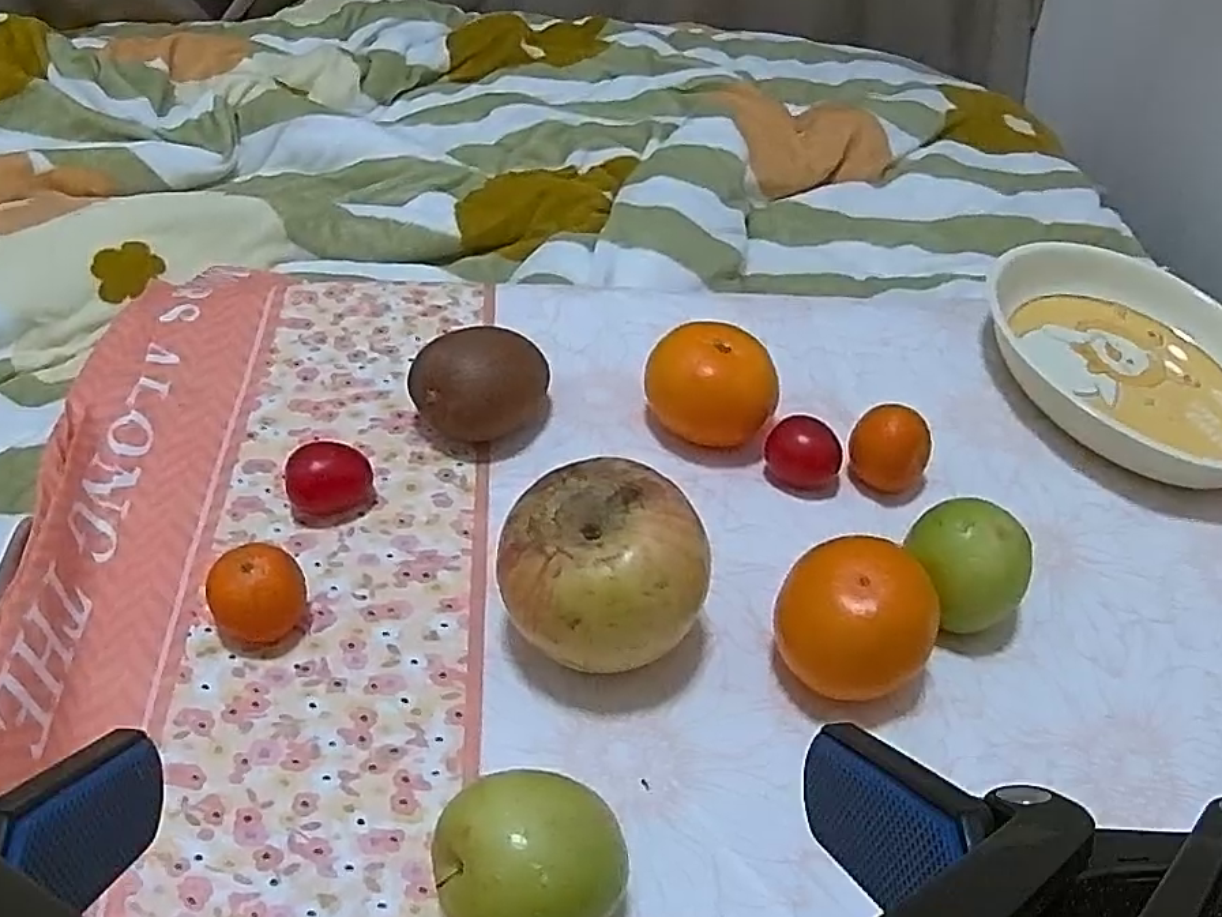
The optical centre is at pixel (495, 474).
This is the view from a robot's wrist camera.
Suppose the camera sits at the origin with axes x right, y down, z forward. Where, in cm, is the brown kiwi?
(-0.2, -5.1, 42.0)
